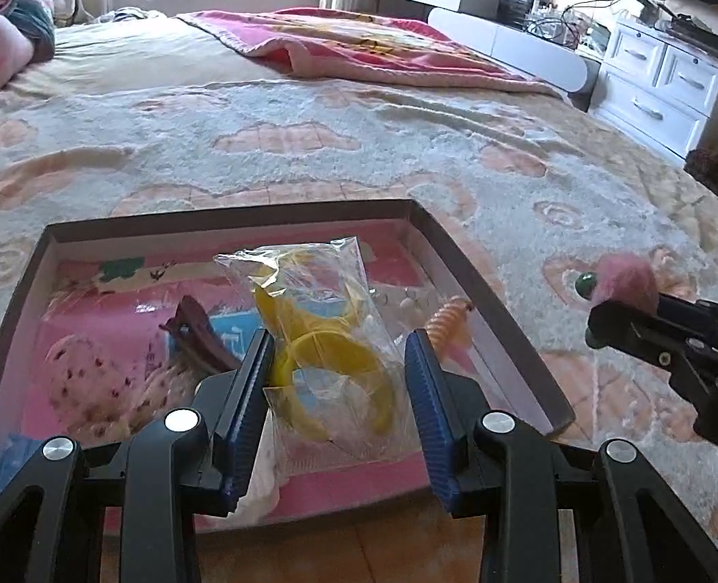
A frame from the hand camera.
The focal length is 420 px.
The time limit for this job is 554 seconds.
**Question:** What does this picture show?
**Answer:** A robotic gripper is positioned around a clear plastic packet with yellow items in it, above a shallow box on a bed.

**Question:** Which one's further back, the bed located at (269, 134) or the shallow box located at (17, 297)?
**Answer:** The bed is farther.

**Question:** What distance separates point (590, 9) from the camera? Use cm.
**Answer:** I'd estimate 151.2 centimeters.

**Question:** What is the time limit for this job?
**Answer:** The time limit is 554 seconds.

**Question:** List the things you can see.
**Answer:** I can see black grippers, a clear packet with yellow items, a shallow box, a spotted pale pink fabric item, a pink fuzzy object, a bed with a patterned cover, a bright pink cloth and a white cabinet with drawers.

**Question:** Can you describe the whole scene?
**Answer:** A black two-jawed gripper is at a clear packet of yellow items over a shallow, dark-rimmed box with a pink inside. The box holds a few other things, including a spotted pale pink fabric item, and rests on a bed with a patterned cover. Behind it are a bright pink cloth and a white cabinet with drawers, and part of another black gripper holding something pink and fuzzy is at the right.

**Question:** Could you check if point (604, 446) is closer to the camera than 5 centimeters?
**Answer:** Nope

